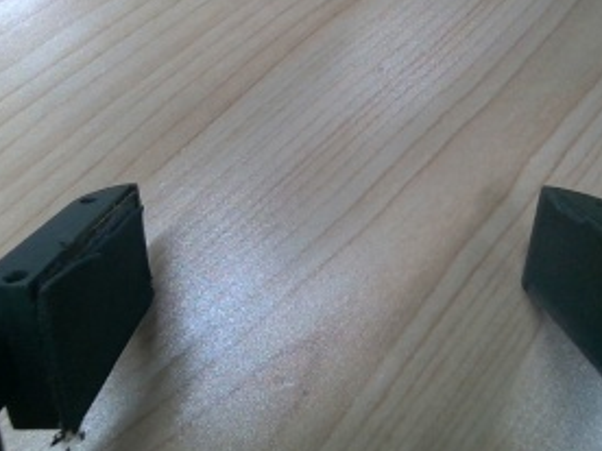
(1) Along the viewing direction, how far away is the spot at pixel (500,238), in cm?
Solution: Approx. 10.7 cm.
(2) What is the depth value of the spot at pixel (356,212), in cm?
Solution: Approx. 11.0 cm.
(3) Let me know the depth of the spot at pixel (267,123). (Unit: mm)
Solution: Approx. 119 mm.
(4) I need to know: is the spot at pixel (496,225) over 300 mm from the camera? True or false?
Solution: False.
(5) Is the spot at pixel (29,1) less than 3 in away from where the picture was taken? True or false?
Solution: False.
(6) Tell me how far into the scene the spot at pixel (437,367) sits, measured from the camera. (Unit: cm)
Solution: Approx. 9.6 cm.
